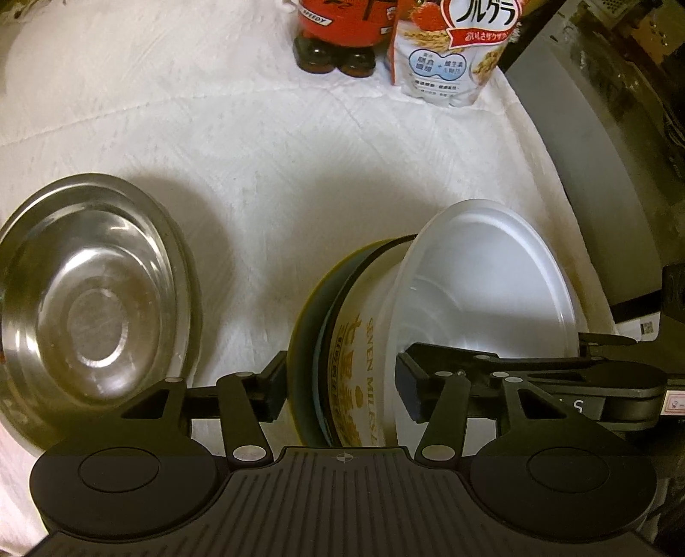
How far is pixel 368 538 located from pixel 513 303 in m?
0.156

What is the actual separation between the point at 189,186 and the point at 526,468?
10.23 inches

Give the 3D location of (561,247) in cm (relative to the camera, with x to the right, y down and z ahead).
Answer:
(23.3, -3.2, 28.6)

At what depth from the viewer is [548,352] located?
0.148m

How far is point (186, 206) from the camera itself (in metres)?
0.218

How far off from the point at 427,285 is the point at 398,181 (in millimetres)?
129

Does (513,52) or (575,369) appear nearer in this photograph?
(575,369)

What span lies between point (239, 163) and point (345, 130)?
0.332ft

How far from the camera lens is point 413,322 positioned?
0.182 m

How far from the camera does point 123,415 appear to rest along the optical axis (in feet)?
0.213

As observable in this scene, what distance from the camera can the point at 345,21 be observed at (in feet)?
0.711

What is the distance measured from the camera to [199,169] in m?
0.229

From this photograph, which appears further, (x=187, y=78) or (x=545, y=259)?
(x=187, y=78)

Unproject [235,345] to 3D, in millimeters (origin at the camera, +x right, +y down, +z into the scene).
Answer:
(-73, 45, 201)

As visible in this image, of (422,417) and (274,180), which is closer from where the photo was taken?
(422,417)

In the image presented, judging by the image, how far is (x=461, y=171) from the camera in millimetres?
294

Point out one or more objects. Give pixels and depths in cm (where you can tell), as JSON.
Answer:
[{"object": "cereal bag", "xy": [453, 51], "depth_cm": 23.7}, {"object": "grey appliance", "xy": [600, 171], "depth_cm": 24.1}, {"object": "dark yellow-rimmed bowl", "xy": [306, 342]}, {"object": "white plastic bowl", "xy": [483, 274], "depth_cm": 16.4}, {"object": "steel bowl", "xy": [89, 295], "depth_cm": 17.3}, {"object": "white tablecloth", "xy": [299, 150], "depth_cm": 25.5}]

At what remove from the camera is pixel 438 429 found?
0.217ft
